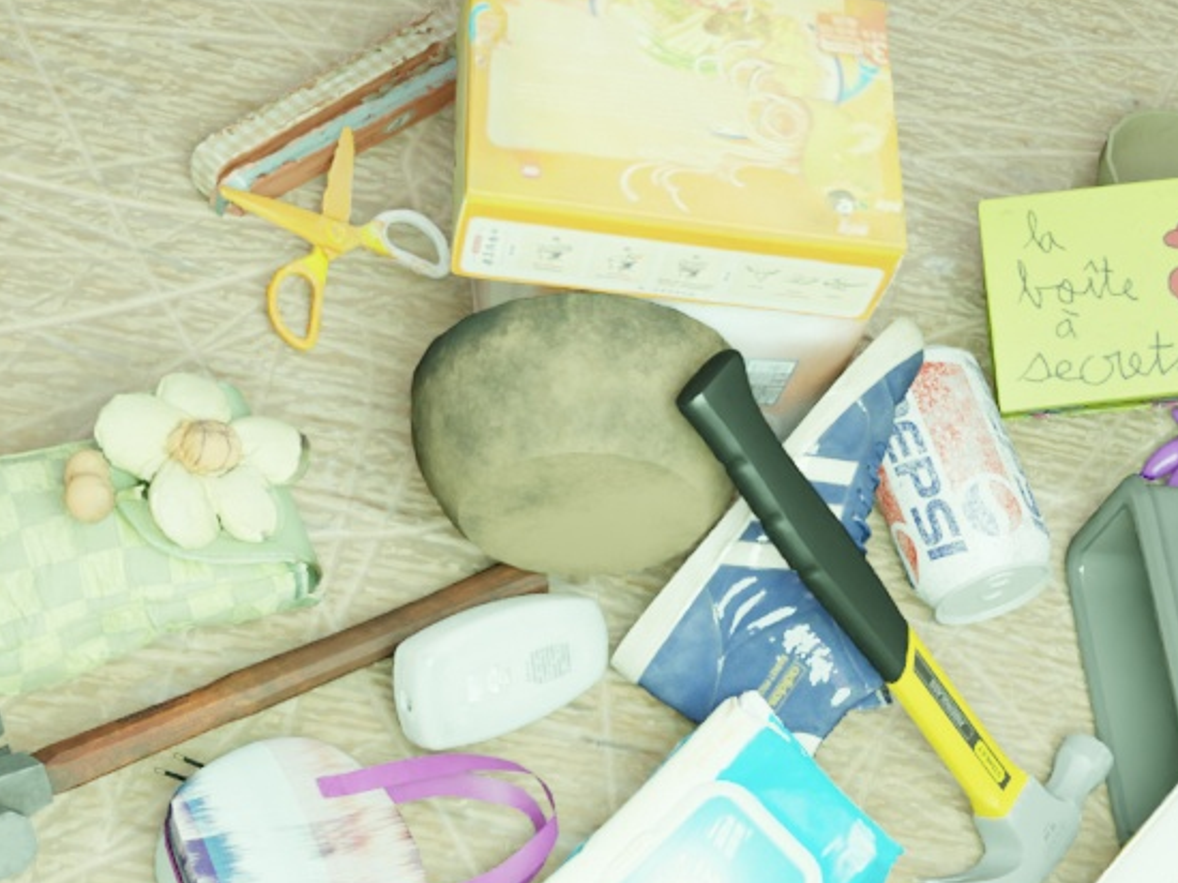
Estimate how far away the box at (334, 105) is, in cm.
106.5
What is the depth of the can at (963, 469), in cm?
104.9
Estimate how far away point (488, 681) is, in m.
0.913
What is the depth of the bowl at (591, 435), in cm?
92.2
